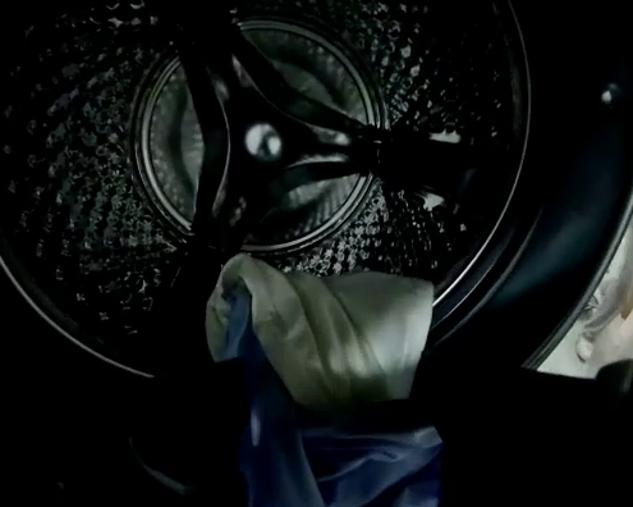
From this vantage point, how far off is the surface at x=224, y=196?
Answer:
364 mm
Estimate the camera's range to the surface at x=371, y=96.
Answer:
310 mm
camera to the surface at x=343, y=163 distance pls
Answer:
392 mm
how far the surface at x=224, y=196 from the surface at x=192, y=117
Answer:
160 mm
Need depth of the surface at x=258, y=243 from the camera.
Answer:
451 mm
